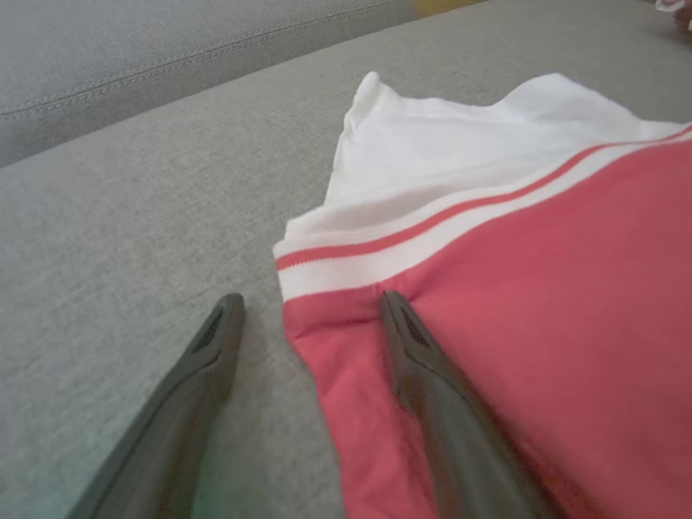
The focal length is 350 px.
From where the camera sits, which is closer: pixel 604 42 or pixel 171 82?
pixel 604 42

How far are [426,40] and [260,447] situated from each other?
0.864 feet

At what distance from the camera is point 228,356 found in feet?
0.278

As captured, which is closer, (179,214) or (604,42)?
(179,214)

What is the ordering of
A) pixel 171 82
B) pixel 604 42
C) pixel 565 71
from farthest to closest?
pixel 171 82 > pixel 604 42 > pixel 565 71

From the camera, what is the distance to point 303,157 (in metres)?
0.152

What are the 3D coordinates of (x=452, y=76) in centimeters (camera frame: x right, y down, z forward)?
(5.9, -10.2, 20.5)

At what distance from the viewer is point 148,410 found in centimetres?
6.7

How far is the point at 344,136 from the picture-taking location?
0.154 m

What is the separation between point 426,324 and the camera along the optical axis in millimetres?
100

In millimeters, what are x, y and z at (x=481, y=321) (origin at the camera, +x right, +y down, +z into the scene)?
(36, 17, 98)

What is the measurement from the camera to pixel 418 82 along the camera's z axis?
200mm

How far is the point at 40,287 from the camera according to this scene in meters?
0.106

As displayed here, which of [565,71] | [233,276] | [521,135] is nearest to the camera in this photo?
[233,276]

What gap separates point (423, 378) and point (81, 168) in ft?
0.549

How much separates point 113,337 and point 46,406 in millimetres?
24

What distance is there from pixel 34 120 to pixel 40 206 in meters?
0.210

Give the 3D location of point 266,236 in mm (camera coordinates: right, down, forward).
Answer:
(-28, -8, 122)

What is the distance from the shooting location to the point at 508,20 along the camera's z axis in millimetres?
278

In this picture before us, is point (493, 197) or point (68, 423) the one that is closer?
point (68, 423)

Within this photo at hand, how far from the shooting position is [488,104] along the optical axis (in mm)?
184

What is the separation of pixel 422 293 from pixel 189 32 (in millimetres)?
360

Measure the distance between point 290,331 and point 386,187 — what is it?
6.0 centimetres
